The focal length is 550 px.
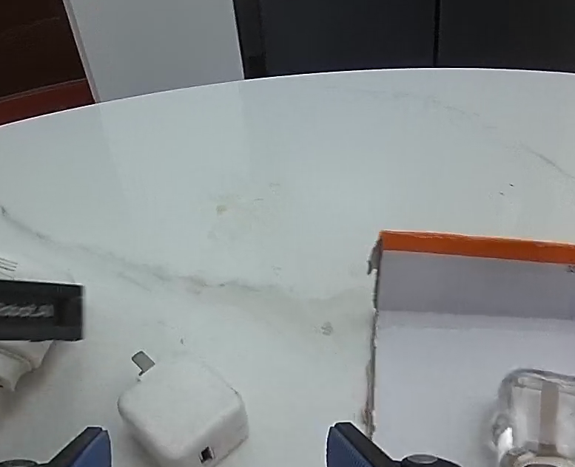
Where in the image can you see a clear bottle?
[547, 415]

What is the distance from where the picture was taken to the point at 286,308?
272 millimetres

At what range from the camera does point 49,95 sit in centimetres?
204.1

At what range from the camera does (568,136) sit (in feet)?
1.251

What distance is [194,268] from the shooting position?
29.6 centimetres

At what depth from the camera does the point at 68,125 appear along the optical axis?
1.404 feet

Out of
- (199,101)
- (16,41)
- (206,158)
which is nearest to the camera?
(206,158)

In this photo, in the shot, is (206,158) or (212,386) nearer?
(212,386)

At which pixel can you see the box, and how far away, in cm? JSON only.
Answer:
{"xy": [547, 249], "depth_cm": 22.8}

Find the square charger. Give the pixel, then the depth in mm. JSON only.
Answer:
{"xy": [184, 419], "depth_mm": 199}

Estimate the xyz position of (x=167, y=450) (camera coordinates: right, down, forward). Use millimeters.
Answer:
(-44, 80, 191)

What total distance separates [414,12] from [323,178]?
38.44 inches

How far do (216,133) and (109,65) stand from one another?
0.885 meters

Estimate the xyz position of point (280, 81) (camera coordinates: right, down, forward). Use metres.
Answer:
(-0.004, -0.128, 0.453)

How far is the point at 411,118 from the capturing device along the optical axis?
15.73 inches

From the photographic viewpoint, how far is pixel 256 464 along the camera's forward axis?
0.211m

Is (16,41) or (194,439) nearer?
(194,439)

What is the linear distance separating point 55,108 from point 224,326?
195.9cm

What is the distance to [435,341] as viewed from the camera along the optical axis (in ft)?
0.816

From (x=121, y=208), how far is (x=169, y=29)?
2.950 feet
